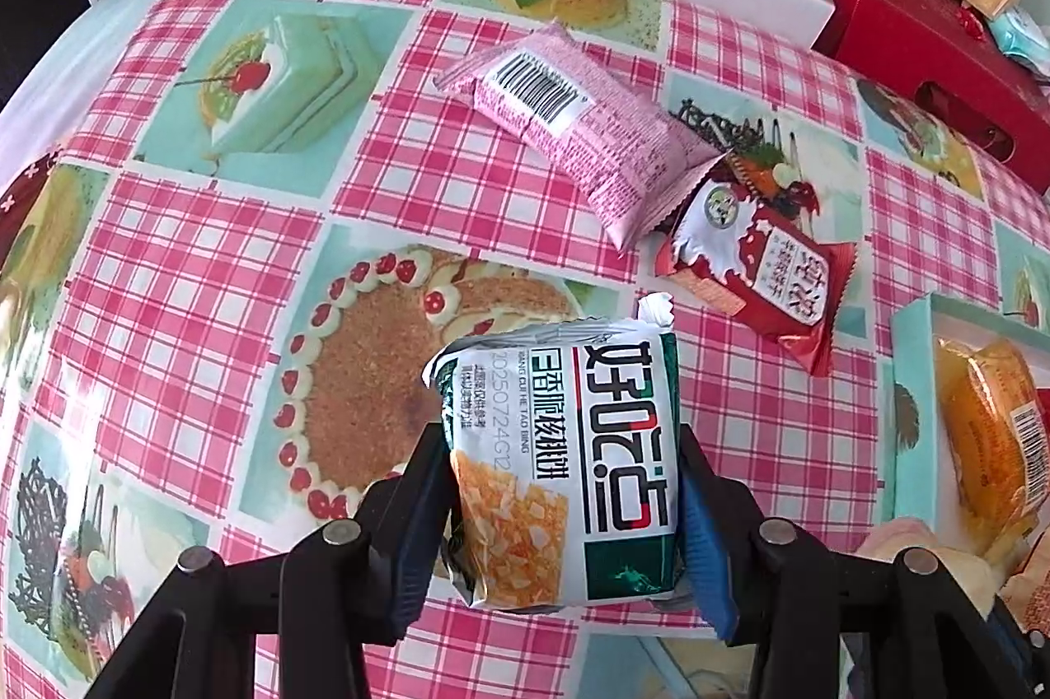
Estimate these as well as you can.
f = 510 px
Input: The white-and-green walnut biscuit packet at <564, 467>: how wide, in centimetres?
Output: Approximately 4.4 cm.
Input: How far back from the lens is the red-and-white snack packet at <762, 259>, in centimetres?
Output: Approximately 18.1 cm.
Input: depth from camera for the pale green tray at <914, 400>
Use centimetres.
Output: Approximately 17.8 cm.
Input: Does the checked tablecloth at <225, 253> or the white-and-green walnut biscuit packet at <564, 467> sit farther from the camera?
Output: The checked tablecloth.
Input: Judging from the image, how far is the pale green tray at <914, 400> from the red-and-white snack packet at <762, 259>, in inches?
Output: Approximately 3.9 in.
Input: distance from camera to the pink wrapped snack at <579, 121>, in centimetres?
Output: Approximately 17.7 cm.
